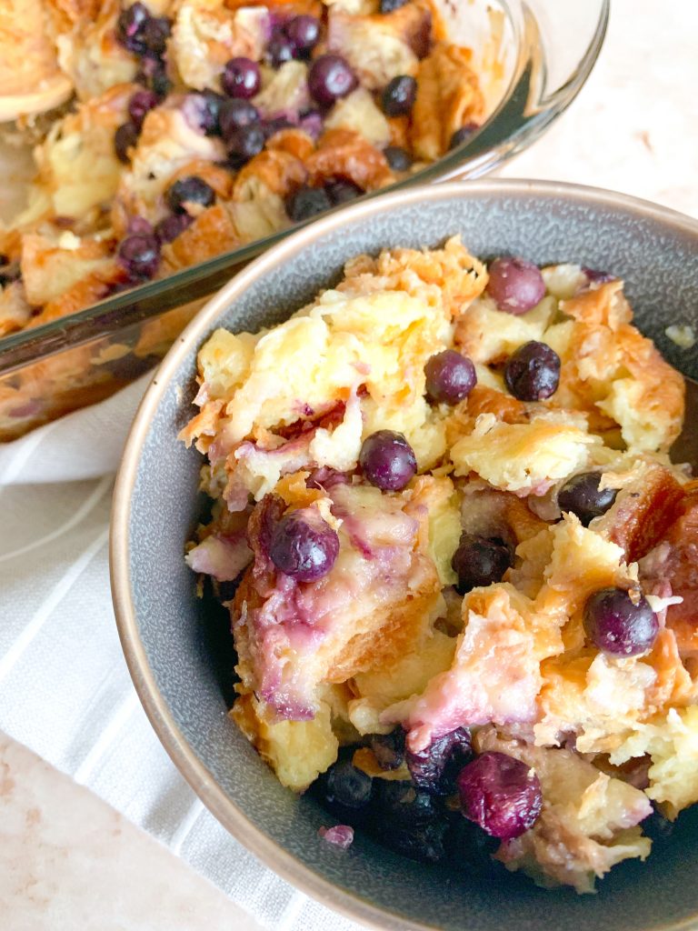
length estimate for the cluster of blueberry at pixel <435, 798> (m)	0.04
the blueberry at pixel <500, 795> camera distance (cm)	22
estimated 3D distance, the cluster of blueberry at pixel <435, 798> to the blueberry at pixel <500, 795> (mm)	15
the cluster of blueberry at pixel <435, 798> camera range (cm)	23
